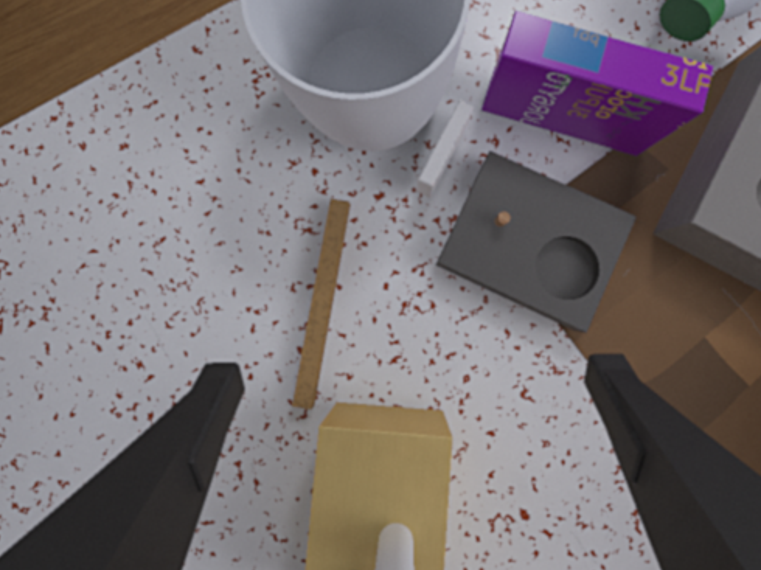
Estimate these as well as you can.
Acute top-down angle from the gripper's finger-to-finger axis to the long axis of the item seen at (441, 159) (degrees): 61
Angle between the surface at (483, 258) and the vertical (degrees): 90
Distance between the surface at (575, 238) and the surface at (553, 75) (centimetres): 8.8
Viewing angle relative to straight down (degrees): 4
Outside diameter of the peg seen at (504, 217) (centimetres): 0.6
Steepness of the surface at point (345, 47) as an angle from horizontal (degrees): 0
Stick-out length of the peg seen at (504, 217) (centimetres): 1.0
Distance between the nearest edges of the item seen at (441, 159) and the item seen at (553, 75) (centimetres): 1.1
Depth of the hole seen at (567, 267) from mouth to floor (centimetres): 0.9
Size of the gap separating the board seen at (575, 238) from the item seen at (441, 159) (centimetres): 1.9
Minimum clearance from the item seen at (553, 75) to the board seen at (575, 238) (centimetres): 2.8
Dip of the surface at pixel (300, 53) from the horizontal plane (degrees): 80
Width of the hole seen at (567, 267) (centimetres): 3.5
